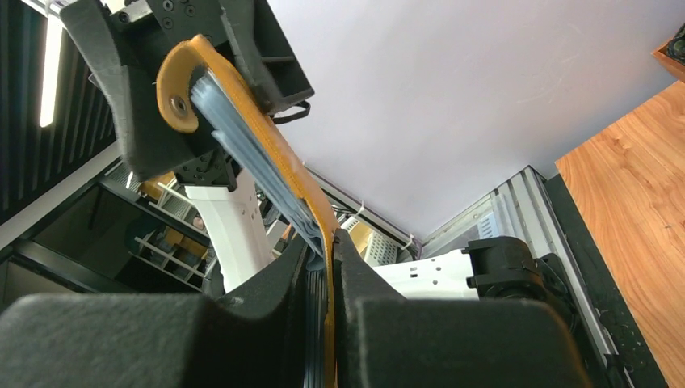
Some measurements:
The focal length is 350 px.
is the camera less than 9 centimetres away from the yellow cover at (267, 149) No
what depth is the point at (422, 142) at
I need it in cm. 65.7 centimetres
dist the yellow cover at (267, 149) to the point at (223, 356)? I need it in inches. 3.4 inches
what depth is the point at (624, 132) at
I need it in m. 0.508 metres
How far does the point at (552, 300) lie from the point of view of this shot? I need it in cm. 39.4 centimetres
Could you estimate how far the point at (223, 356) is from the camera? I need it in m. 0.045 metres
